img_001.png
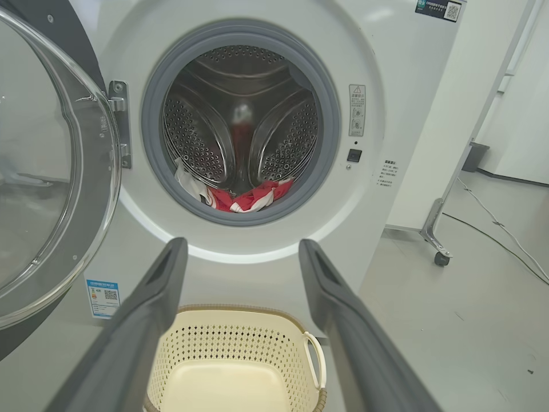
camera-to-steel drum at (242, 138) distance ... 746 millimeters
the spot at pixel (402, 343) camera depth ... 720 millimeters
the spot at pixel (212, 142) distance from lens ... 750 millimeters
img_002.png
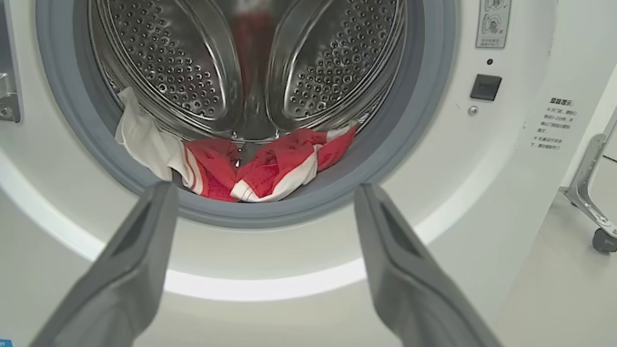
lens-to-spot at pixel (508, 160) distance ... 369 millimeters
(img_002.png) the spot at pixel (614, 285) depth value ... 932 millimeters
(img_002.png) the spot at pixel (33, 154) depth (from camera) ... 341 millimeters
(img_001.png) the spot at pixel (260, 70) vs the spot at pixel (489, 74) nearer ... the spot at pixel (260, 70)
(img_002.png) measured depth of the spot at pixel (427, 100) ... 351 millimeters
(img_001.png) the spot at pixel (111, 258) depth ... 486 millimeters
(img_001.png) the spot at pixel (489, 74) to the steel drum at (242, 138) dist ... 848 millimeters
